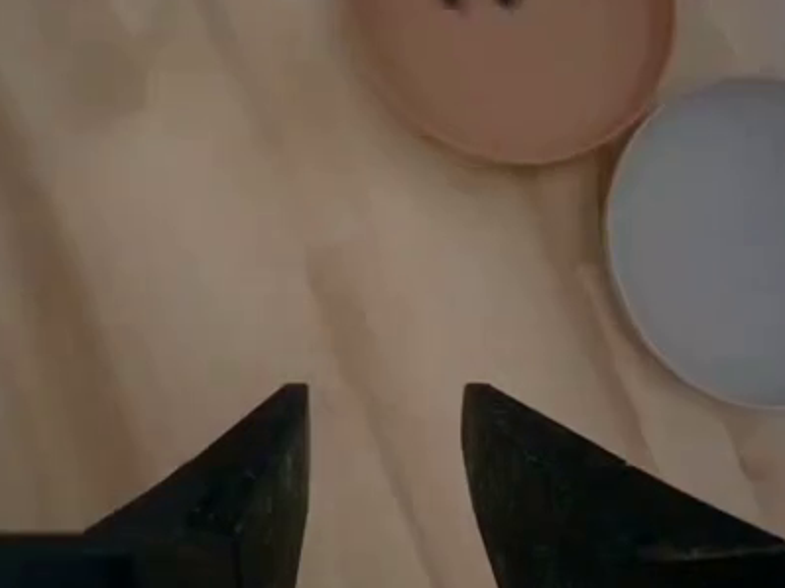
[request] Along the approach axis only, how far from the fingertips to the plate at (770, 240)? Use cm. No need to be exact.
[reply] 27 cm
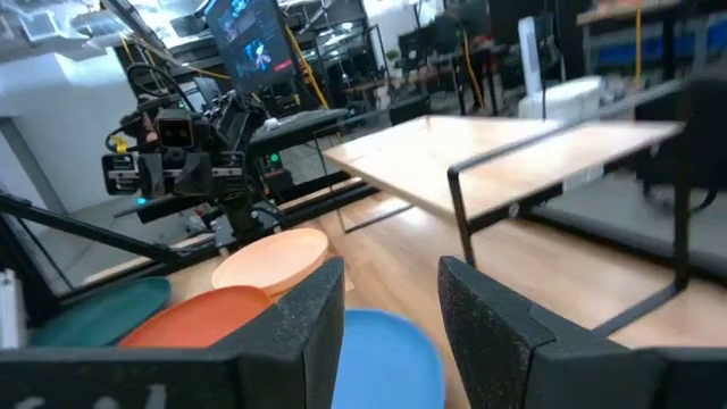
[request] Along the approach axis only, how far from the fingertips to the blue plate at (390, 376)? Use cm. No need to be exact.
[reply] 14 cm
